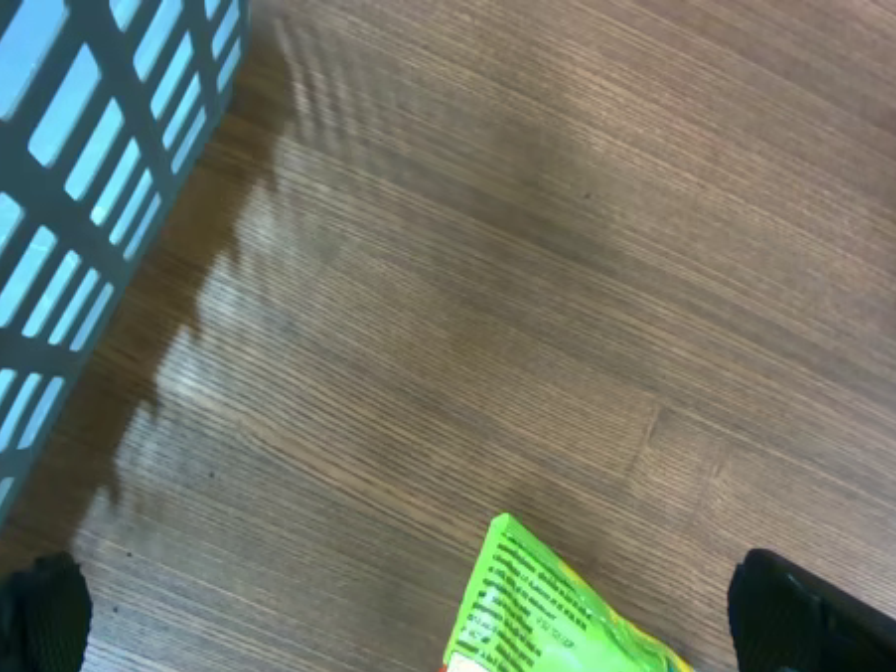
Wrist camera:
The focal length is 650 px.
delta to the green packet (gripper frame)	Right by 5 cm, down by 14 cm, forward by 10 cm
